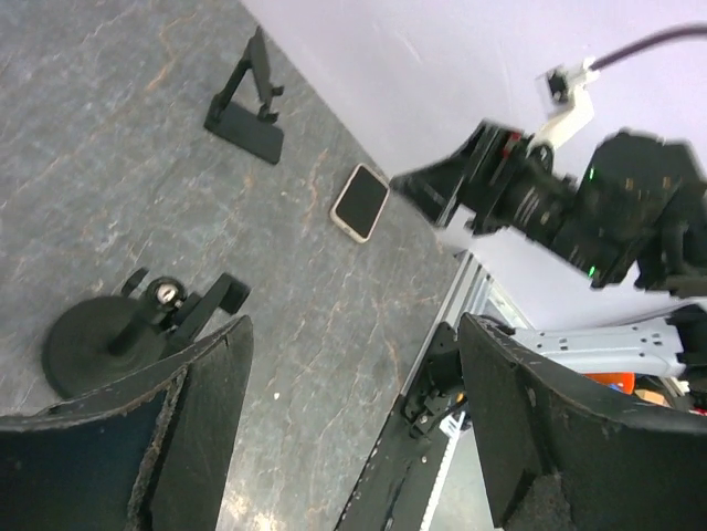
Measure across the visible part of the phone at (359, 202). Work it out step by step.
True size ≈ 7.6 cm
Opposite edges: (342, 192), (379, 214)
Size in pixels = √((379 − 342)² + (214 − 192)²) = 43 px
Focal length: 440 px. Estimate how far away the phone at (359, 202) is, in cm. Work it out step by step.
Depth = focal length × true size / size in pixels = 440 × 7.6 / 43 = 77.8 cm
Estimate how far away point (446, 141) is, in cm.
77.2
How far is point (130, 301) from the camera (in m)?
0.433
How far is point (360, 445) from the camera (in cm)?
55.8
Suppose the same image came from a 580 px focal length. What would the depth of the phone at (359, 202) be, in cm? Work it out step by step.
Depth = focal length × true size / size in pixels = 580 × 7.6 / 43 = 102.5 cm
